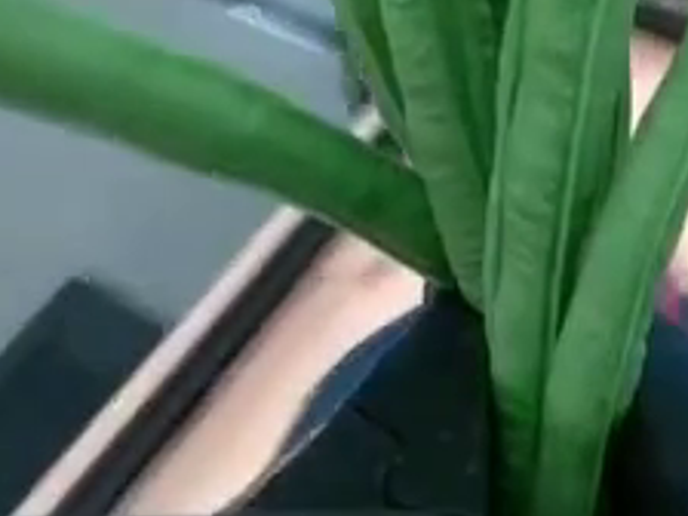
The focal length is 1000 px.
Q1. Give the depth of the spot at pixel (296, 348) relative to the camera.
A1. Maybe 62.2 cm.

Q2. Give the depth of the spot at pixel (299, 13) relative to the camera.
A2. Maybe 203.9 cm.

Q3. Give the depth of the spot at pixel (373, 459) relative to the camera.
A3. Maybe 6.8 cm.

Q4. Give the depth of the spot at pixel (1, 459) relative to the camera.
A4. Maybe 89.9 cm.

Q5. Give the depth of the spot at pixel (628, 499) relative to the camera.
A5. Maybe 6.8 cm.

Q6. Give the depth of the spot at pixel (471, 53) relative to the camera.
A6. Maybe 9.1 cm.

